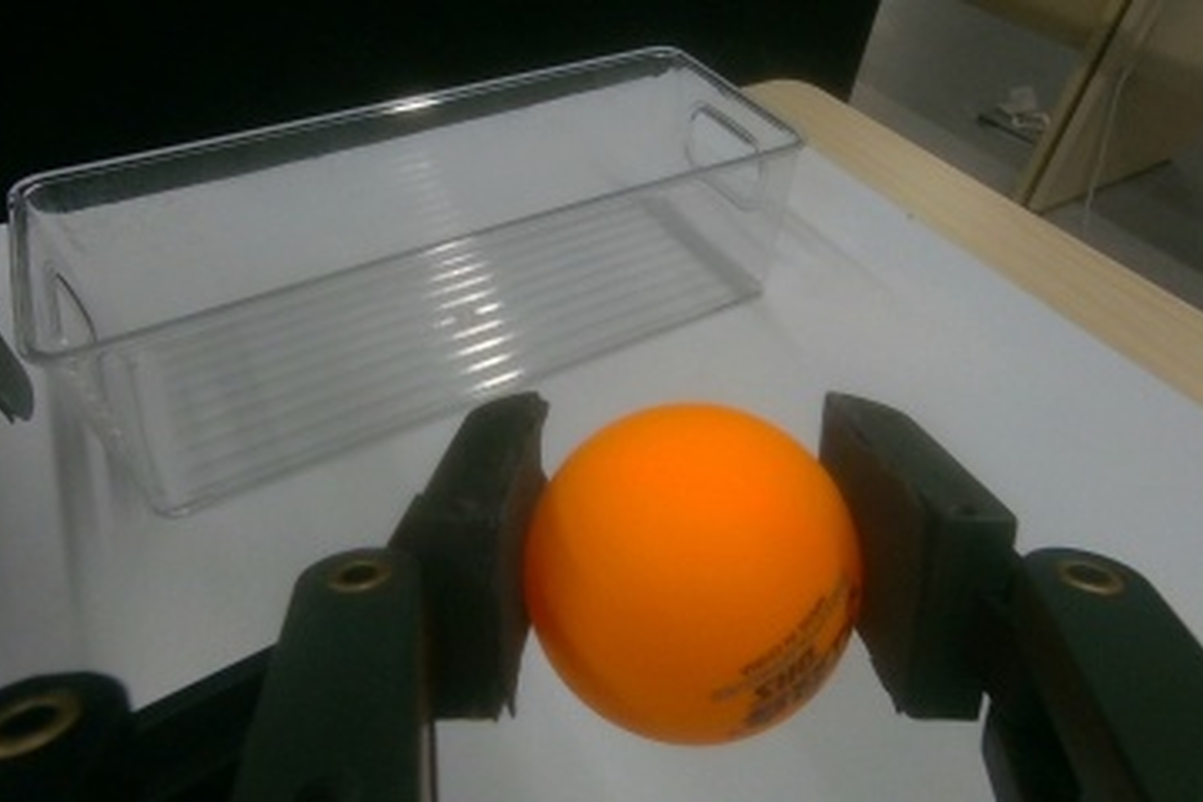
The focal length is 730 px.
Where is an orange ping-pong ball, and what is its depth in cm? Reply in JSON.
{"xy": [690, 566], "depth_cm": 7.4}
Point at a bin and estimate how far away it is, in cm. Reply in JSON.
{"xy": [392, 265], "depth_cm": 21.7}
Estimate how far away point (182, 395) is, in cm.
21.6
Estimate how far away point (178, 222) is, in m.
0.266
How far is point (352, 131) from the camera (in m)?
0.278
